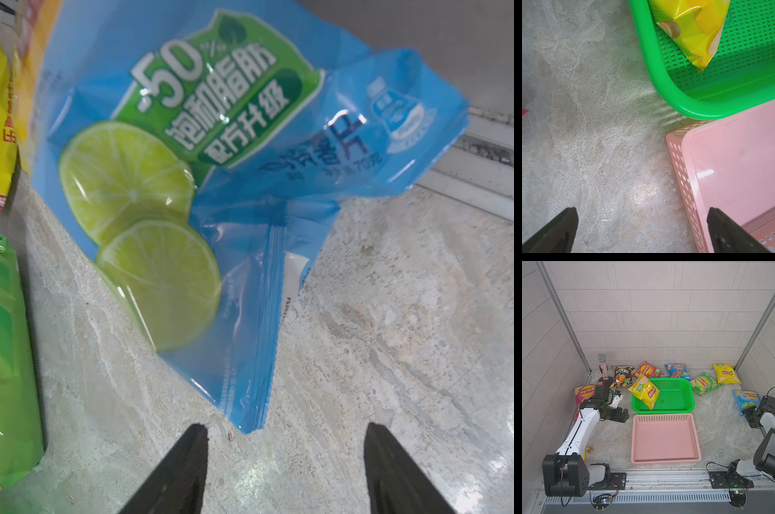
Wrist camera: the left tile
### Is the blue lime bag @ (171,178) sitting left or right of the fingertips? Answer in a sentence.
Relative to my fingers, the blue lime bag @ (171,178) is on my left.

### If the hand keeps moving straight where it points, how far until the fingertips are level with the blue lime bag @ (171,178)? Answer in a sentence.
Counting only the direction the gripper points, the blue lime bag @ (171,178) is ahead of the jaw tips by 30 millimetres.

